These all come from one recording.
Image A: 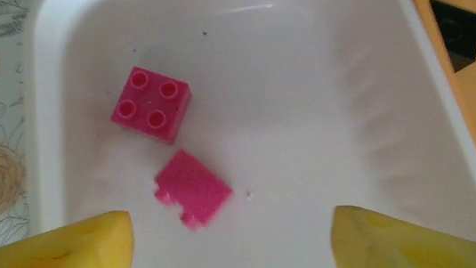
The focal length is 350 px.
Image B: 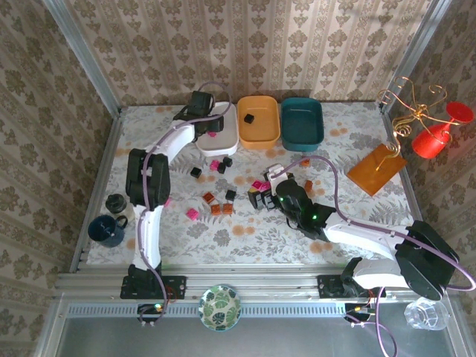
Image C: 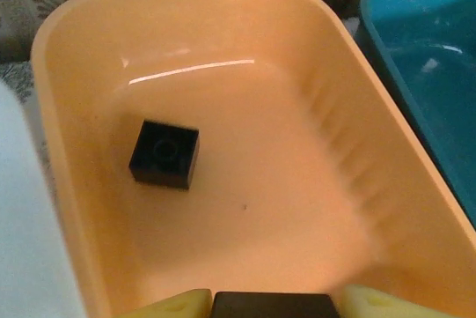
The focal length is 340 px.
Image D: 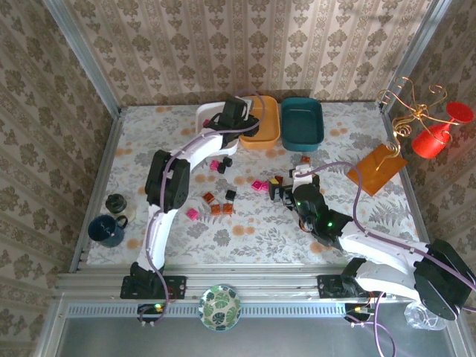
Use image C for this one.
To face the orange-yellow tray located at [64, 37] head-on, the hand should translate 103 mm to the left and 61 mm up.
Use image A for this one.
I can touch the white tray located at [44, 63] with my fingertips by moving 79 mm to the left, 21 mm up and 70 mm forward.
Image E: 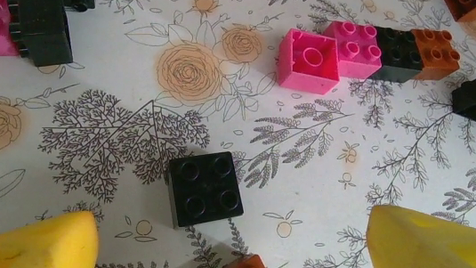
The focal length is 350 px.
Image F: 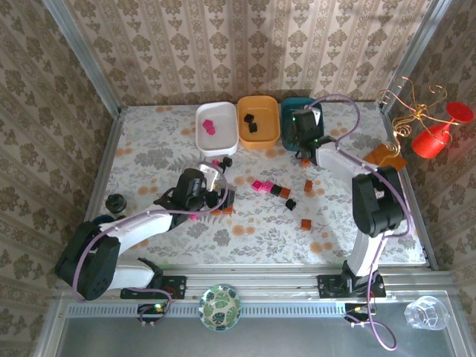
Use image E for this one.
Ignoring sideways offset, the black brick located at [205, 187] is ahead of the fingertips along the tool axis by 59 mm.
